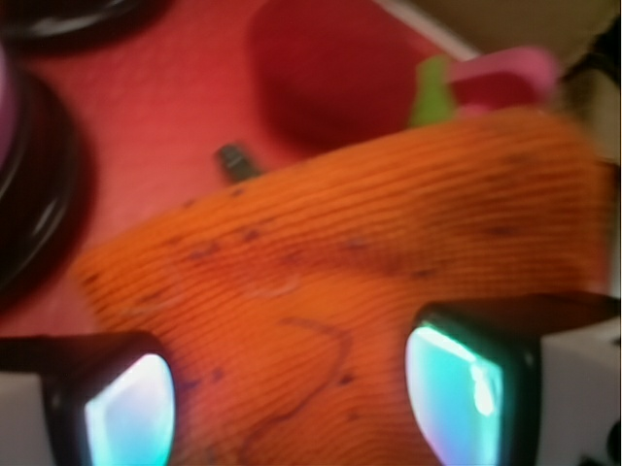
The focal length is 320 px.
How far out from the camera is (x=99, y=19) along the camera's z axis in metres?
0.110

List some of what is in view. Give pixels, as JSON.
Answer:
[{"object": "orange cloth", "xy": [360, 263]}, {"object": "red strawberry toy", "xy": [330, 73]}]

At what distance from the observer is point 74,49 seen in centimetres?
10.9

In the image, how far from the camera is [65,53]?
108 mm

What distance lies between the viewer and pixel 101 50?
11.3 centimetres
